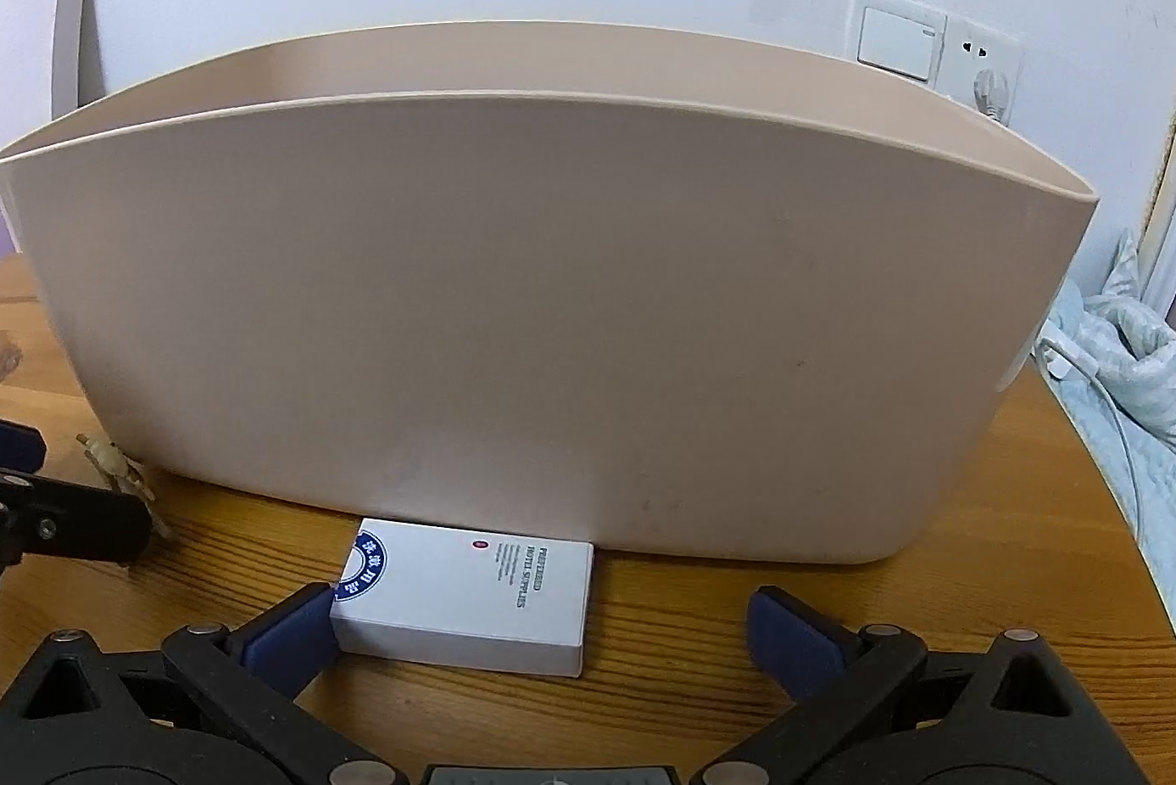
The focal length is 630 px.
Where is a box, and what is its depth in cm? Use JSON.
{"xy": [415, 594], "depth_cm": 14.1}
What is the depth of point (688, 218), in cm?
9.2
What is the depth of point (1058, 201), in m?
0.079
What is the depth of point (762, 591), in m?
0.132
